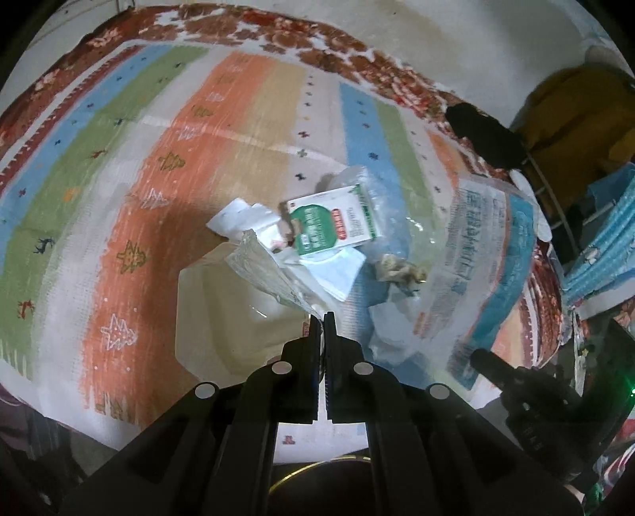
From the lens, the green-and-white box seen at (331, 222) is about 277mm away.
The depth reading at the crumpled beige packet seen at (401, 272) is 320mm.
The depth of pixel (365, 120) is 510mm.
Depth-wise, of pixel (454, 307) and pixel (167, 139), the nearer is pixel (454, 307).
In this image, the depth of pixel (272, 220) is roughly 267mm.
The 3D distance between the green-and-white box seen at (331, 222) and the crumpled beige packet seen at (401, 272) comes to 121mm.
